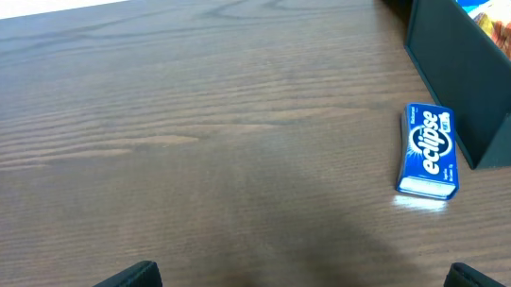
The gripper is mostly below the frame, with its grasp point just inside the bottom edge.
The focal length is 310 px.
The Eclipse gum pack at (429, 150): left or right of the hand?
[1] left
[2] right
2
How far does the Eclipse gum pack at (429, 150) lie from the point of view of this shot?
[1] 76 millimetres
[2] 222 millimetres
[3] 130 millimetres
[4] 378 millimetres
2
